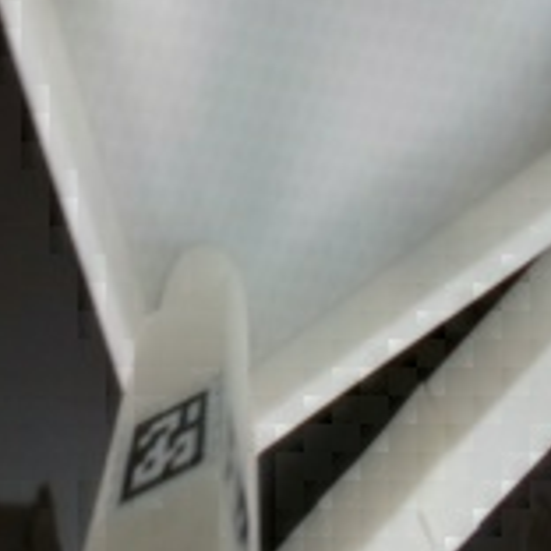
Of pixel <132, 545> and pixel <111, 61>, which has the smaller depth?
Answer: Pixel <132, 545>
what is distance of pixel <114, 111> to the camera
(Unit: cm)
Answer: 19.6 centimetres
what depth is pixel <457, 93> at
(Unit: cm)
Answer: 20.2 centimetres
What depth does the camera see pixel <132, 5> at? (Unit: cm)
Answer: 18.9 centimetres
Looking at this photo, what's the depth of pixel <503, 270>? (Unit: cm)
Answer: 19.8 centimetres
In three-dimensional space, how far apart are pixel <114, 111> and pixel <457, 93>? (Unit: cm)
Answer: 12.3 centimetres
